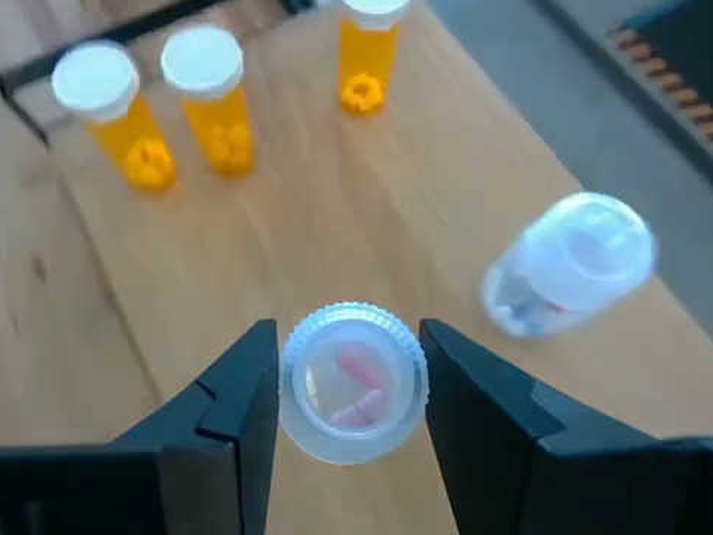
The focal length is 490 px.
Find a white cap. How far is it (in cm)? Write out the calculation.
Position in the image: (201, 58)
Endpoints: (161, 61), (242, 61)
Span in the image = 242 − 161 = 81 px
True span ≈ 2.6 cm
Depth = focal length × true span ÷ span in the image = 490 × 2.6 ÷ 81 = 15.7 cm
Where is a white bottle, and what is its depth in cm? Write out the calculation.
Position in the image: (577, 260)
Endpoints: (536, 222), (596, 312)
Span in the image = √((596 − 536)² + (312 − 222)²) = 108 px
True span ≈ 3.2 cm
Depth = focal length × true span ÷ span in the image = 490 × 3.2 ÷ 108 = 14.5 cm
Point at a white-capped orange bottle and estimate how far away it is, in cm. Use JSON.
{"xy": [95, 80], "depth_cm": 15.6}
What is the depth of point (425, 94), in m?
0.230
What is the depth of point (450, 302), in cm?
19.5
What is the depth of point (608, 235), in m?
0.139
